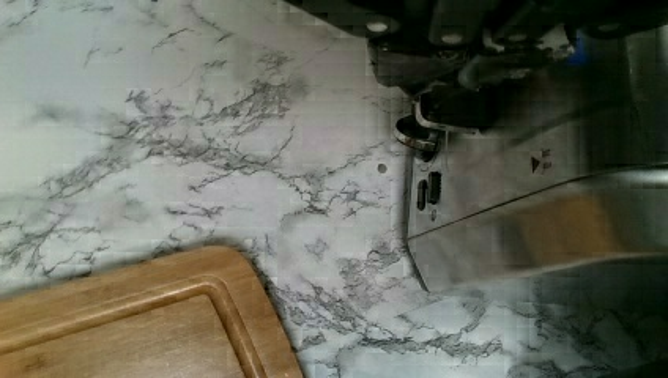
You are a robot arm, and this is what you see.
Input: How far away from the viewer does the spot at (22, 55) sit, in centimetres? Format: JSON
Output: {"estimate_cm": 27.3}
Input: Can you estimate how far the spot at (172, 136) is from the spot at (22, 55), in centimetres? Format: JSON
Output: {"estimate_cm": 9.4}
Input: How far from the camera would you say the spot at (54, 284) is, in centimetres? Format: JSON
Output: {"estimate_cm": 24.9}
Input: Find which of the spot at (300, 150) and the spot at (424, 175) lies farther from the camera. Format: JSON
Output: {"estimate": "spot at (300, 150)"}
Input: What's the distance to the spot at (265, 62) from the camera position, in centimetres? Format: JSON
Output: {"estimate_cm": 30.1}
Input: I want to know how far the spot at (260, 281) is from the camera. Use centimetres. Format: JSON
Output: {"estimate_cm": 27.0}
Input: What's the z-distance of the spot at (172, 136) from the camera, in centimetres? Format: JSON
Output: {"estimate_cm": 27.9}
